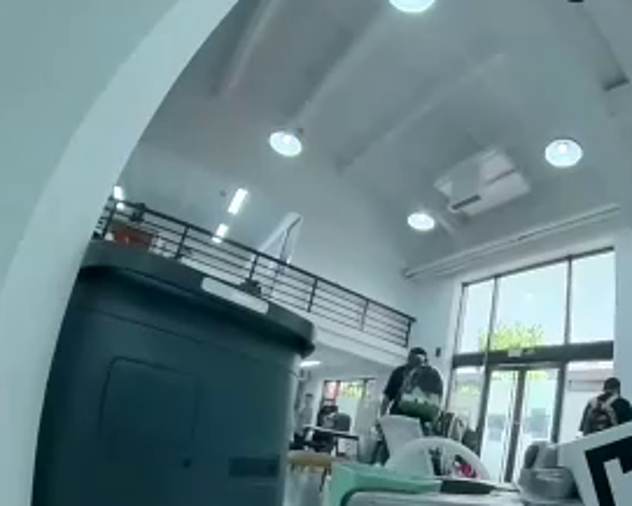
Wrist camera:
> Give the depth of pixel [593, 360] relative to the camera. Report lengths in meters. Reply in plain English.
4.14 m or so.
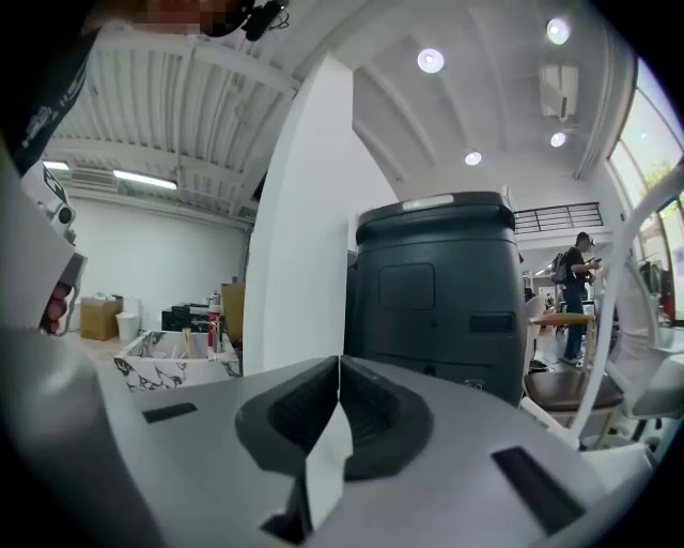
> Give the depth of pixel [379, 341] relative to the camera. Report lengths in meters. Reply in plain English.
0.44 m or so.
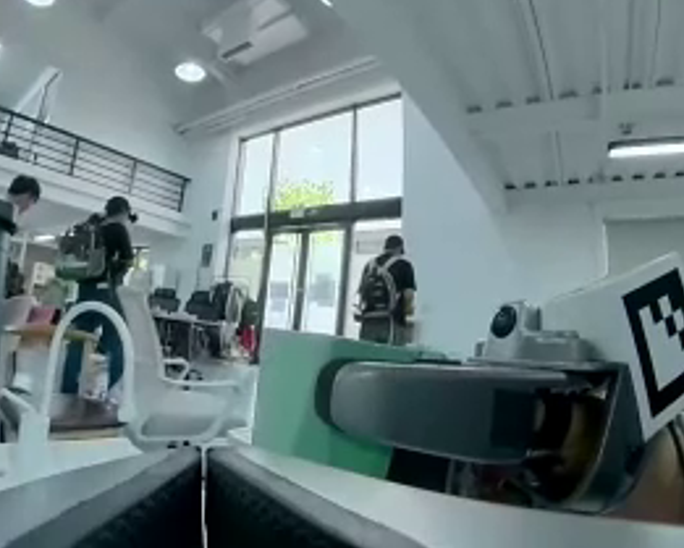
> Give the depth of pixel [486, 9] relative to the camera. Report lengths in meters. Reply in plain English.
2.09 m or so.
